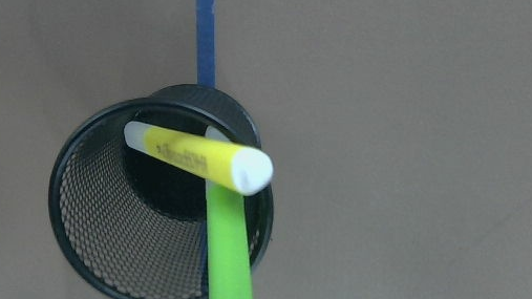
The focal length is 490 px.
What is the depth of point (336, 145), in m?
0.27
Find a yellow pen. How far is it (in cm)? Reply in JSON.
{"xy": [238, 167], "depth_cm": 15.2}
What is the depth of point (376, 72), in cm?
26.3
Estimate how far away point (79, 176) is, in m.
0.22
